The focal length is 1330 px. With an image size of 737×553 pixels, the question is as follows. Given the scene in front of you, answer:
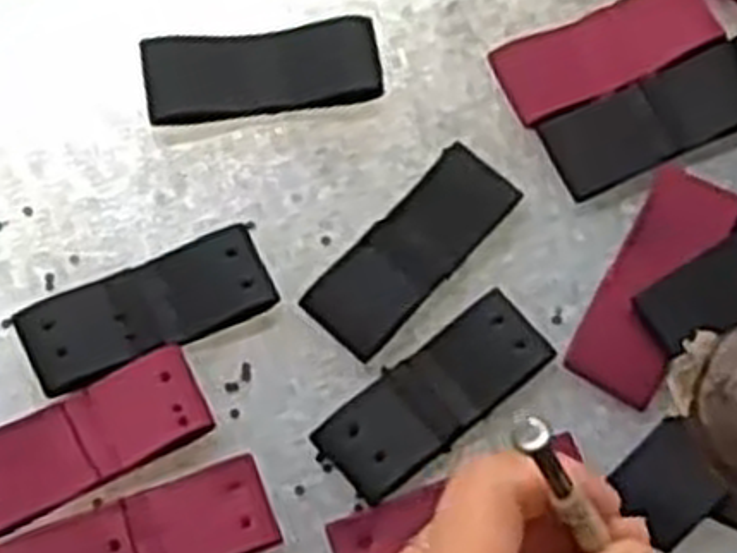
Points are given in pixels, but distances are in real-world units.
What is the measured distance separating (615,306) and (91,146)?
0.152 metres

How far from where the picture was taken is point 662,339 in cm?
35.4

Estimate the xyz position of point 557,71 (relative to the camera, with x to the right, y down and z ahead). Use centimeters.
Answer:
(5.4, -5.9, 38.3)

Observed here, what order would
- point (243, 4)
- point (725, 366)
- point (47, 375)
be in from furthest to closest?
point (243, 4) > point (47, 375) > point (725, 366)

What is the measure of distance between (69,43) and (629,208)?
0.546ft

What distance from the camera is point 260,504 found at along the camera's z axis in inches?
13.38

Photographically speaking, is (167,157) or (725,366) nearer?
(725,366)

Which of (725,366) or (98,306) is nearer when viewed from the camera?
(725,366)

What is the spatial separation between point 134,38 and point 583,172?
134 millimetres

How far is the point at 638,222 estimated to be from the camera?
14.68 inches

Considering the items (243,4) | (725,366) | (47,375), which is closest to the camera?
(725,366)

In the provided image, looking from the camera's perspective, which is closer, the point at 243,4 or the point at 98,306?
the point at 98,306

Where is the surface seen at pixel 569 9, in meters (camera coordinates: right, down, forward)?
(0.060, -0.080, 0.400)

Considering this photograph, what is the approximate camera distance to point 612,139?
0.379m

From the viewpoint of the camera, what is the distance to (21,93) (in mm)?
376

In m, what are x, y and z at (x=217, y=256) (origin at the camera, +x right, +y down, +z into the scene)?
(-0.041, -0.005, 0.360)

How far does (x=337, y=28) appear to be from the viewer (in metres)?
0.390

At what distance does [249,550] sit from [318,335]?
0.199 feet

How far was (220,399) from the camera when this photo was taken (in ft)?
1.154

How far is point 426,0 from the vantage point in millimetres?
396

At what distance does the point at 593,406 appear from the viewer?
357 millimetres

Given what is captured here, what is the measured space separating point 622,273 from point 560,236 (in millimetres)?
22

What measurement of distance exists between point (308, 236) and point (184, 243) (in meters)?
0.034
